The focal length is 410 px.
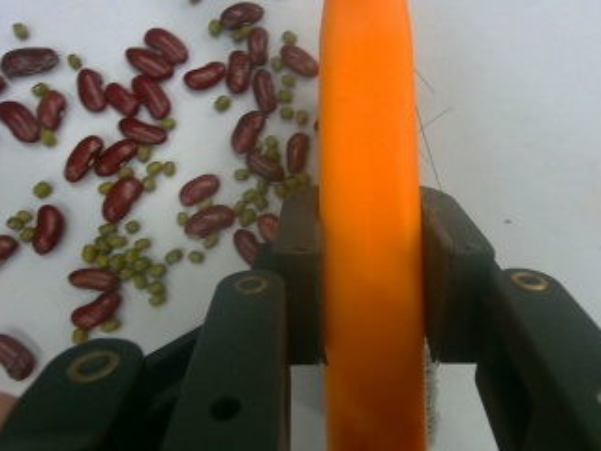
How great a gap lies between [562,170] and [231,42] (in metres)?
0.140

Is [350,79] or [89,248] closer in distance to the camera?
[350,79]

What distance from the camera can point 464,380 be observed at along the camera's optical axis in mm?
142

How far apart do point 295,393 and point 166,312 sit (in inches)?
1.97

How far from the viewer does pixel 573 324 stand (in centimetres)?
5.7

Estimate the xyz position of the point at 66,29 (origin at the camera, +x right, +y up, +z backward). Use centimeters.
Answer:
(-8.0, 6.8, -14.7)

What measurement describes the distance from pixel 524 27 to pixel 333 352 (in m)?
0.167

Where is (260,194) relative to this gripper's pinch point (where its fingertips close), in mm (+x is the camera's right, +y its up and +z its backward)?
(-32, 19, -33)

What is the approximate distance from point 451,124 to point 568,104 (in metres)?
0.056

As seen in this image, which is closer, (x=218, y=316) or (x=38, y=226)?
(x=218, y=316)

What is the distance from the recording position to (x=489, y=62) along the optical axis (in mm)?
162

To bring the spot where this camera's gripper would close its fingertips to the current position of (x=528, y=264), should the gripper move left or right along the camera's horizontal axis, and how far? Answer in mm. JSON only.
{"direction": "right", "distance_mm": 70}

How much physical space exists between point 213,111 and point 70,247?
6.5cm

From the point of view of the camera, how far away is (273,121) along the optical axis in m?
0.148

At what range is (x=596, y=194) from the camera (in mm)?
158

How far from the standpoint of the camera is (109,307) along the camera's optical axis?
133 mm

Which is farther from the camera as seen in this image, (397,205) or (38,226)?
(38,226)

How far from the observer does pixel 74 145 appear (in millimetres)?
142

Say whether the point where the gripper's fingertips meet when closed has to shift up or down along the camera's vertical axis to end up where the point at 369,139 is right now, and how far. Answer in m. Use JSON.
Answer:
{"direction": "up", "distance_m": 0.024}

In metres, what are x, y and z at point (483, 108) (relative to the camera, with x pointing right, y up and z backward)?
(0.074, 0.047, -0.158)

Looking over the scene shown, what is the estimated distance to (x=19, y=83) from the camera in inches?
5.63

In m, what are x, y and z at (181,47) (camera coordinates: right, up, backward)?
(-0.042, 0.063, -0.147)

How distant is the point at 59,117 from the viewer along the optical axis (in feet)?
0.464

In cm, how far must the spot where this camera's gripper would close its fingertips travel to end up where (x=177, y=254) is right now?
6.4

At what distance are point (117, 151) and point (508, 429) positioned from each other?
5.28 inches

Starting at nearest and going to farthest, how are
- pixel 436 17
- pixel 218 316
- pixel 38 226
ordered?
pixel 218 316 < pixel 38 226 < pixel 436 17

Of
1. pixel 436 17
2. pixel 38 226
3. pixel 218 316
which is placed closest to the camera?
pixel 218 316
